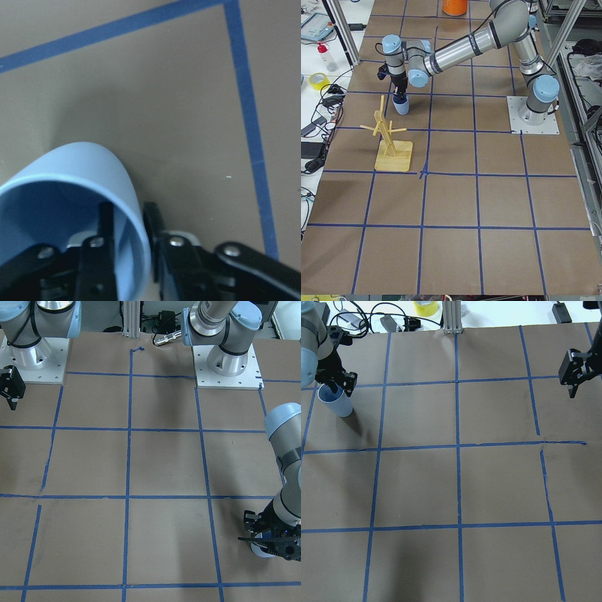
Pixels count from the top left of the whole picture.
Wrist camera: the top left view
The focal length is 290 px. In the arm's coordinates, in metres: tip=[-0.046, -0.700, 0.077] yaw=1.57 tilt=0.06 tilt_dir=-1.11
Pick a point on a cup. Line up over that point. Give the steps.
Cup: at (84, 169)
Going straight down, the gripper lands at: (129, 220)
Offset right in the picture: about -0.019 m
Offset up in the picture: about 0.035 m
Picture right, in the arm's axes = (cos(yaw), sin(yaw)) = (cos(1.57), sin(1.57)) = (0.001, 1.000)
Picture up, in the arm's axes = (-sin(yaw), cos(yaw)) = (-1.000, 0.001)
Move = offset right * picture right + offset up * picture up = -0.019 * (0.001, 1.000) + 0.035 * (-1.000, 0.001) = (-0.035, -0.019) m
New position = tip + move = (-0.046, -0.700) + (-0.035, -0.019) = (-0.081, -0.719) m
Length of the move = sqrt((-0.035)^2 + (-0.019)^2) = 0.040 m
Lined up before moving (within 0.02 m)? 0.040 >= 0.02, so no
